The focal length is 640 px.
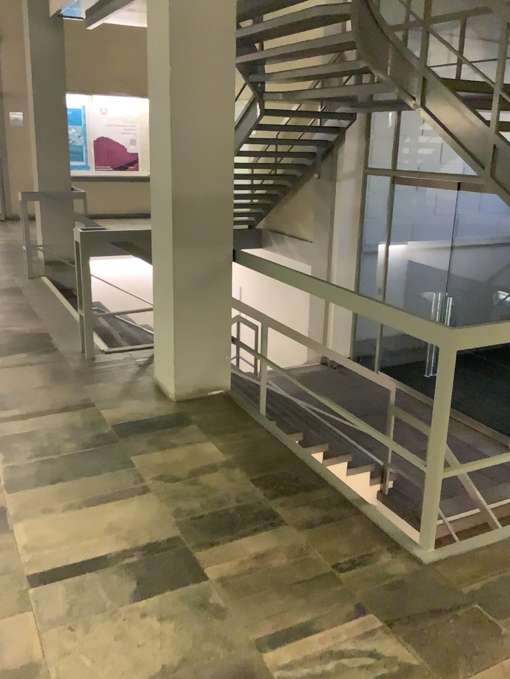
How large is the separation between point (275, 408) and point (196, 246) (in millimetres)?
1013

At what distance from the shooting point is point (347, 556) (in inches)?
95.8

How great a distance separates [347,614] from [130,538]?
0.88 metres

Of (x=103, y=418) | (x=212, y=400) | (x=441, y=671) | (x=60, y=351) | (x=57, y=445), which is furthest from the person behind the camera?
(x=60, y=351)

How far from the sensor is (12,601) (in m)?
2.16

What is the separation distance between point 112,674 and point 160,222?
2293 mm

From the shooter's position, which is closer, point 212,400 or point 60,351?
point 212,400

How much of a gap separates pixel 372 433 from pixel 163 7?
233 cm

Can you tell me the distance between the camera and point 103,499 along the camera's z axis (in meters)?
2.77

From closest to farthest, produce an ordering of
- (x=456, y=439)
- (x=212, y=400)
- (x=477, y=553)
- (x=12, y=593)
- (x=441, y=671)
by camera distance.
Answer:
(x=441, y=671)
(x=12, y=593)
(x=477, y=553)
(x=456, y=439)
(x=212, y=400)

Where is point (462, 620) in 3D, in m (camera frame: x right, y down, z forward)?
(0.68, 0.92, 2.12)

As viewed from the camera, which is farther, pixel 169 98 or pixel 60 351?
pixel 60 351

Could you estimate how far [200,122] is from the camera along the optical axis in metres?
3.44

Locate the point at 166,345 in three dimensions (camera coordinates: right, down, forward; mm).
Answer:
(-511, 35, 3735)

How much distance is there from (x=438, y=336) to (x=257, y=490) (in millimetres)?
1105

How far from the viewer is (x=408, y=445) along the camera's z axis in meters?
2.60

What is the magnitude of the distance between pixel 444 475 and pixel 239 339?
5.59 ft

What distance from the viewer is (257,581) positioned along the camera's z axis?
2293mm

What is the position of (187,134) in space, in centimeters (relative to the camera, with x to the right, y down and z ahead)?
(-36, -110, 343)

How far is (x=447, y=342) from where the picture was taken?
230cm

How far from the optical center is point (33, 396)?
12.5ft

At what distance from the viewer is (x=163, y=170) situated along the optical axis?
3.44m

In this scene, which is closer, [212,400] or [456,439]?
[456,439]
